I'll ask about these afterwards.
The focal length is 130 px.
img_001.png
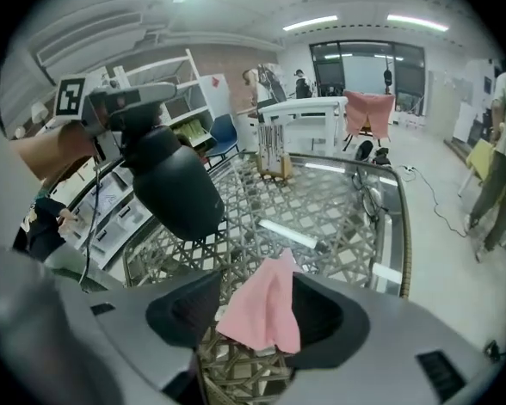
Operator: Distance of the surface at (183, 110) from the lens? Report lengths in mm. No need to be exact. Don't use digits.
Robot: one thousand eight hundred eighty-seven millimetres
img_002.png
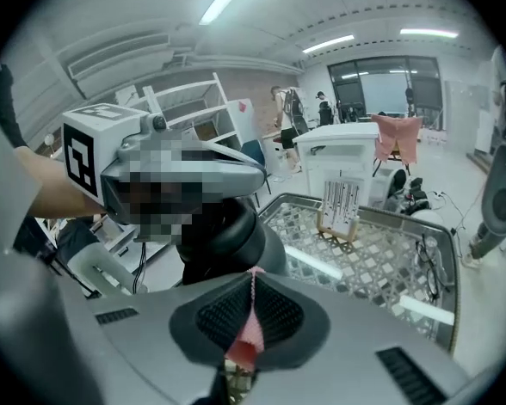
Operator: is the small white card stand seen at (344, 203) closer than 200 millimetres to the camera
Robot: no
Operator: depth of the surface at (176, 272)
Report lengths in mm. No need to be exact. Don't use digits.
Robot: one thousand one hundred ninety-two millimetres
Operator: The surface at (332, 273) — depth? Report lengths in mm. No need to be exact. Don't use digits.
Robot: two hundred thirty-two millimetres
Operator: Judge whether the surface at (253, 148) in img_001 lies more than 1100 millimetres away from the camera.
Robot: yes
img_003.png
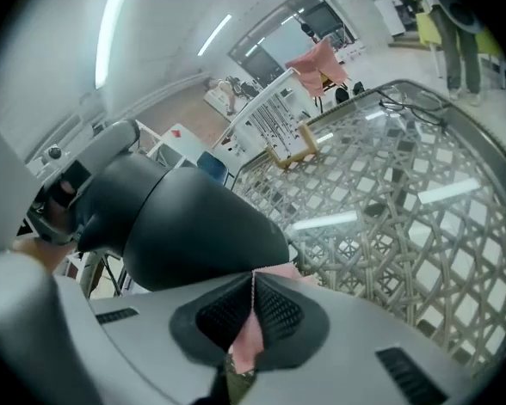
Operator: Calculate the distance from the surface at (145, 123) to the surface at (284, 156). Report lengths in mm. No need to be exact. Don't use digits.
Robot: three thousand two hundred thirty-three millimetres
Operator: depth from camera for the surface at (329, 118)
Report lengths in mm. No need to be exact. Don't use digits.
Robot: two hundred seventy-five millimetres
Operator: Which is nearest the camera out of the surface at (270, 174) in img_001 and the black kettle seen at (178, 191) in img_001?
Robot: the black kettle seen at (178, 191) in img_001
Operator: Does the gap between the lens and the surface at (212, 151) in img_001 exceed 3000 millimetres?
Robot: no
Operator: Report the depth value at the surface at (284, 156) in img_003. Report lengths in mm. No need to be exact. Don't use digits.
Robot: two hundred ninety millimetres
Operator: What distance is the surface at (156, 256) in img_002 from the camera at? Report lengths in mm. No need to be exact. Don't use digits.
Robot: one thousand four hundred seventy-five millimetres
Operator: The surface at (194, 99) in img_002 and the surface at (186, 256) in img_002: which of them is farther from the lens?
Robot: the surface at (194, 99) in img_002
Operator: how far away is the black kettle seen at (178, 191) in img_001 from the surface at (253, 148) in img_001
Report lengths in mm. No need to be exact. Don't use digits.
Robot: two thousand six hundred thirty-seven millimetres
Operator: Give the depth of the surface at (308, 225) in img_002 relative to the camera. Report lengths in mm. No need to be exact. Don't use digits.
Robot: three hundred seventy-four millimetres
